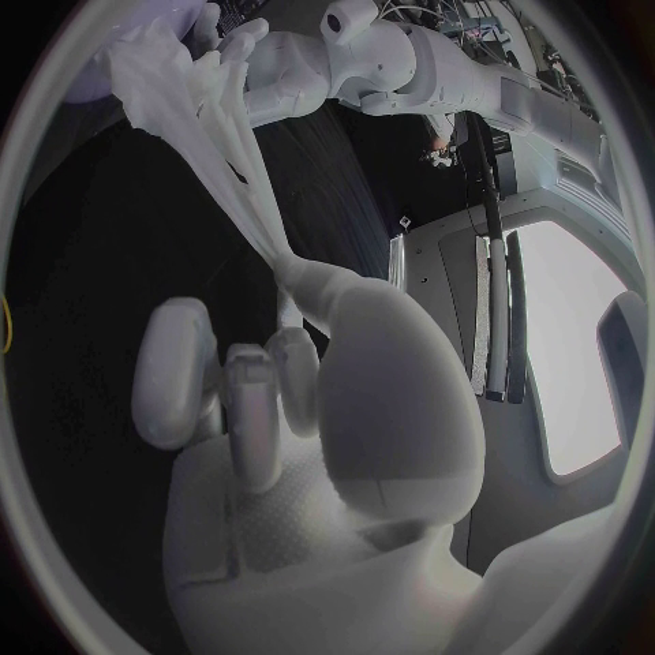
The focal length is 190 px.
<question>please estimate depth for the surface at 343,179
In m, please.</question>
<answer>About 1.525 m</answer>
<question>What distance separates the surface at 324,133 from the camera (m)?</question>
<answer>About 1.370 m</answer>
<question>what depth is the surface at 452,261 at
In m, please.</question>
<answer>About 1.761 m</answer>
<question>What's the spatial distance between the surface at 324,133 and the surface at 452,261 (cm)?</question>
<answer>About 175.6 cm</answer>
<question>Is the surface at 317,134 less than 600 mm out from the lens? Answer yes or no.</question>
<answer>No</answer>
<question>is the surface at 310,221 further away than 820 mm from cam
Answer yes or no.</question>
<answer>Yes</answer>
